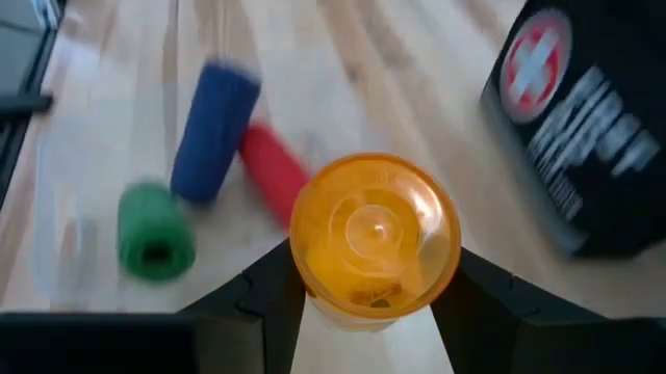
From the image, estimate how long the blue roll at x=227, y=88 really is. 102 millimetres
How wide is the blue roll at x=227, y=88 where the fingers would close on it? 38 millimetres
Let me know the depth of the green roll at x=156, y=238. 172 millimetres
